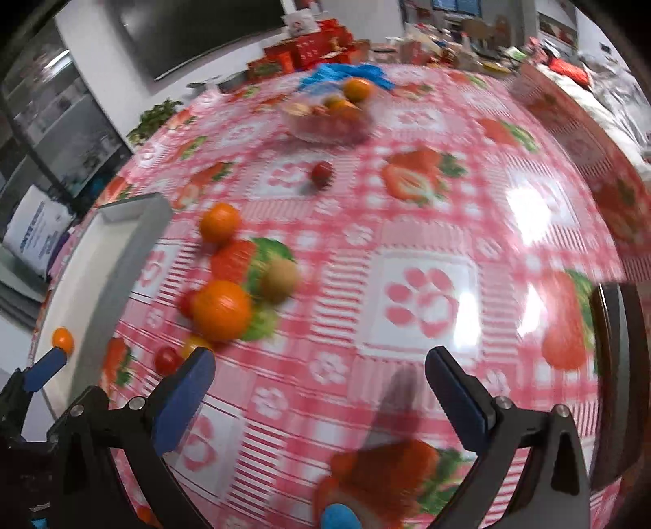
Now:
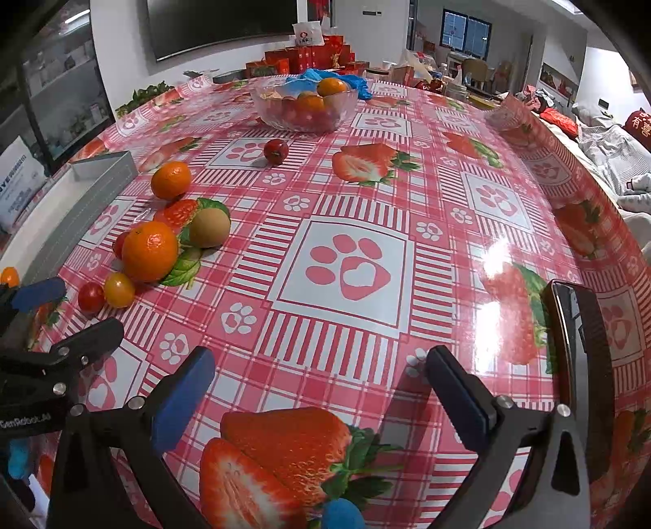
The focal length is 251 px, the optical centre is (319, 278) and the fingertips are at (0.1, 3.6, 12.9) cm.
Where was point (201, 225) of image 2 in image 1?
[272, 278]
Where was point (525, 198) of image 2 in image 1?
[566, 186]
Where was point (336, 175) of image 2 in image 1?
[390, 194]
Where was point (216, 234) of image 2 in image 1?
[289, 285]
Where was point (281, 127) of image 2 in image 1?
[316, 141]
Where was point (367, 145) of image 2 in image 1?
[411, 152]
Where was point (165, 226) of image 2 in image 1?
[230, 279]
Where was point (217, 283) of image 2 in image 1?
[299, 334]
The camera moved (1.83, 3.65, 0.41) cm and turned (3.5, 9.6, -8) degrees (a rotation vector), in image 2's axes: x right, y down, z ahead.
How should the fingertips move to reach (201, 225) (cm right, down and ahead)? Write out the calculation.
In image 1: (272, 278)
Lens distortion: too large to triangulate
Depth ≈ 13.9 cm
Right of the camera ≈ -7.2 cm
Down from the camera ≈ -3.2 cm
Offset = (right, down, depth) - fingertips = (-7.2, -3.2, 13.9) - (0.1, 3.6, 12.9) = (-7.3, -6.8, 1.0) cm
Between the fingers? no
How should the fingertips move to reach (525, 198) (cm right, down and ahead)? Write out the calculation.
In image 1: (566, 186)
Lens distortion: too large to triangulate
Depth ≈ 19.7 cm
Right of the camera ≈ 22.9 cm
Down from the camera ≈ -8.8 cm
Offset = (right, down, depth) - fingertips = (22.9, -8.8, 19.7) - (0.1, 3.6, 12.9) = (22.8, -12.4, 6.8) cm
Between the fingers? no
